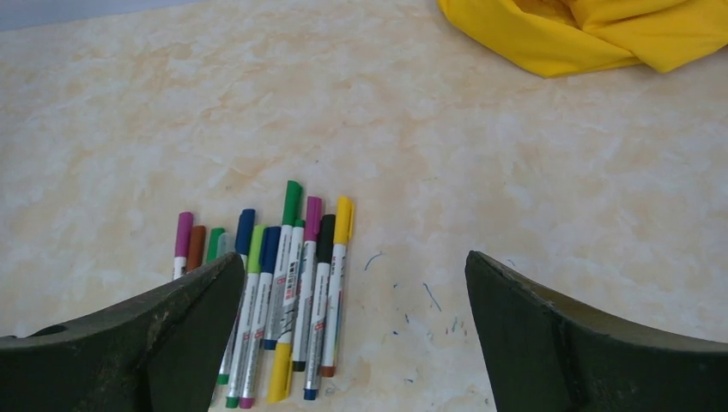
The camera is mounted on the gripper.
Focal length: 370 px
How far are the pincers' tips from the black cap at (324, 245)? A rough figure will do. 0.16m
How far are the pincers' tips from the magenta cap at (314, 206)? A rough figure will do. 0.18m
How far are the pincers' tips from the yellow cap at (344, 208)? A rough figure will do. 0.17m
